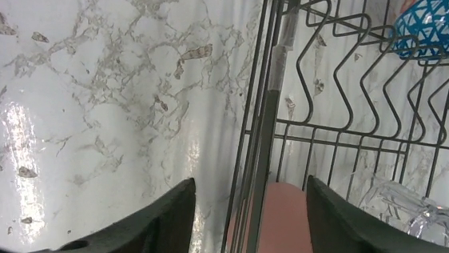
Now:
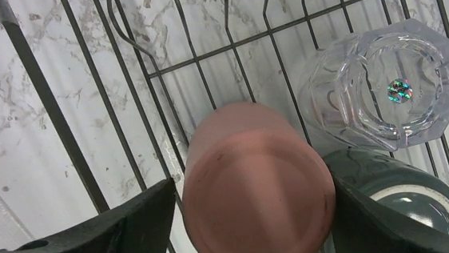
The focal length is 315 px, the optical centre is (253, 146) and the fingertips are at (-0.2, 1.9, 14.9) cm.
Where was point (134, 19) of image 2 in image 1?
[159, 84]
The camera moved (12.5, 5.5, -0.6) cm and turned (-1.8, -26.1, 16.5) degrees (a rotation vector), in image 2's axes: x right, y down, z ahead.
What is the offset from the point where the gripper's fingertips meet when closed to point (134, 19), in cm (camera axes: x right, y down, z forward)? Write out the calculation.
Match in image 1: (159, 84)
Lens distortion: small
Without the rotation = (159, 84) rotated by (1.8, 26.1, -16.5) degrees = (289, 84)
Disparity in x = 289 − 134 = 155 px
Pixels from centre = 289 − 253 = 36 px
Depth = (focal length × move right − pixels from centre × move ahead) / disparity = (315 × 12.5 − 36 × (-0.6)) / 155 = (3937.5 − (-21.6)) / 155 = 3959.1 / 155 = 25.5 cm
Right of the camera ≈ -9.8 cm
Down from the camera ≈ -10.4 cm
From the fingertips = (right, down, depth) − fingertips = (-9.8, -10.4, 25.5) − (-0.2, 1.9, 14.9) = (-9.6, -12.3, 10.6) cm
If I closed now, would that point be between the fingertips? no
